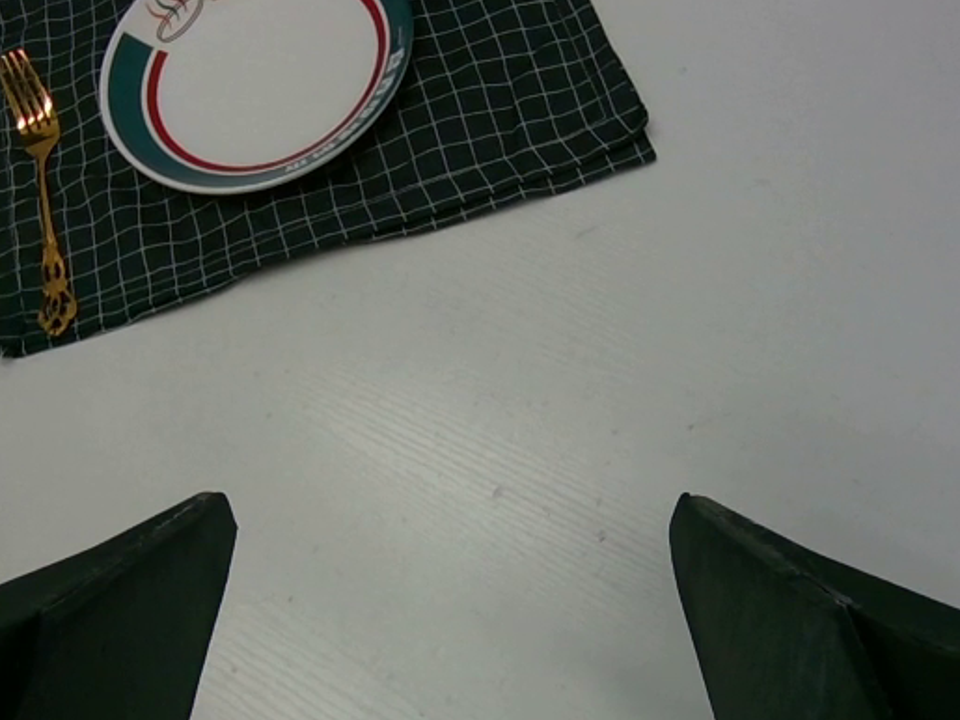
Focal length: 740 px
Does the plate at pixel [248, 71] have to move left or right to be centred horizontally in the picture? -> Right
With respect to the cloth at pixel [517, 105], what is the relative position of the plate at pixel [248, 71] along the camera's left/right, up/down and forward/back axes? Answer in cm. Roughly is fine. -> Left 16 centimeters, then up 4 centimeters, then forward 4 centimeters
